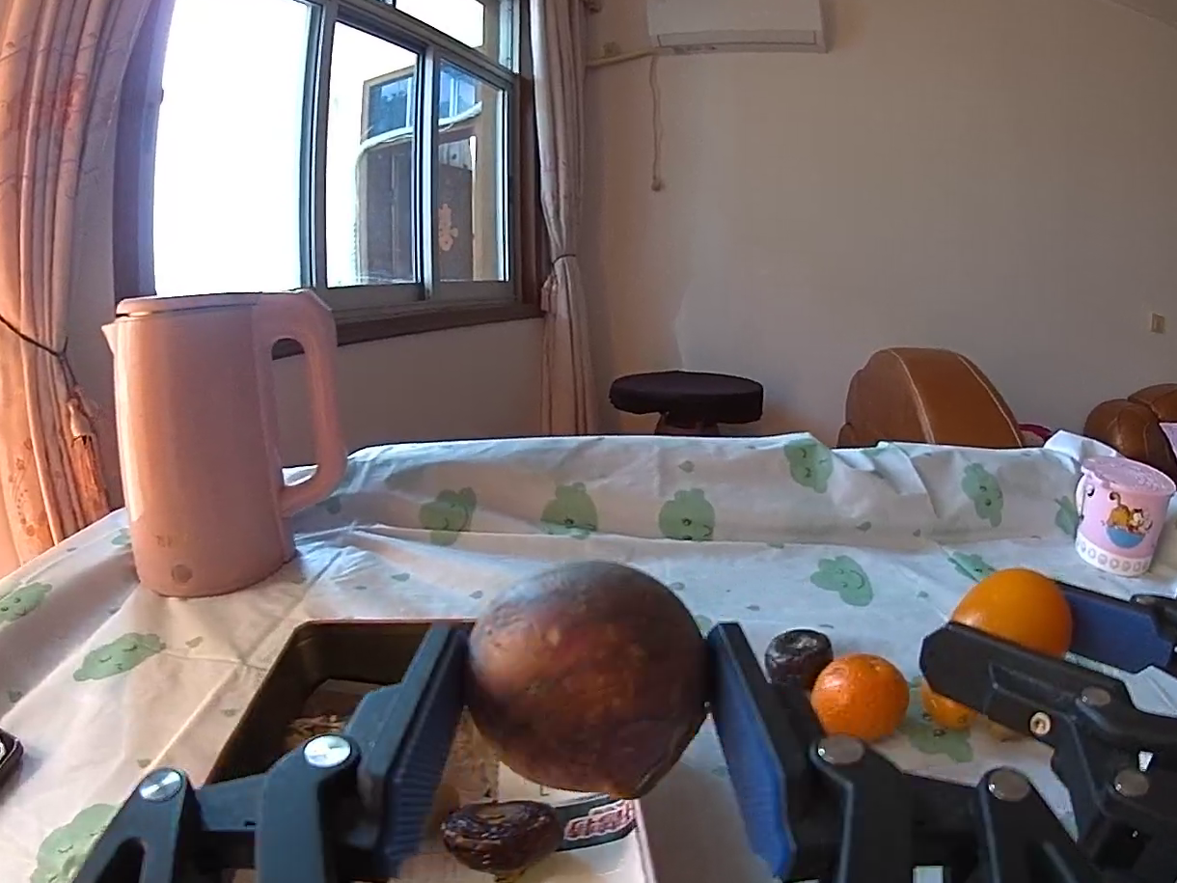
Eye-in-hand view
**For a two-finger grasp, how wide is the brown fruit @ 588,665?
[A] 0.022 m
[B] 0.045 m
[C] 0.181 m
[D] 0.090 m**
B

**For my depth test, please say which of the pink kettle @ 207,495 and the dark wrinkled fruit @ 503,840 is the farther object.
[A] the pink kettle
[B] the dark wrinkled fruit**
A

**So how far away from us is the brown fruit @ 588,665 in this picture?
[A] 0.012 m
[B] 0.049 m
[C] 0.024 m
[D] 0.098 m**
D

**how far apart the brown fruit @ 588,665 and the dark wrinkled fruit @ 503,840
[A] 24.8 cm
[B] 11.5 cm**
B

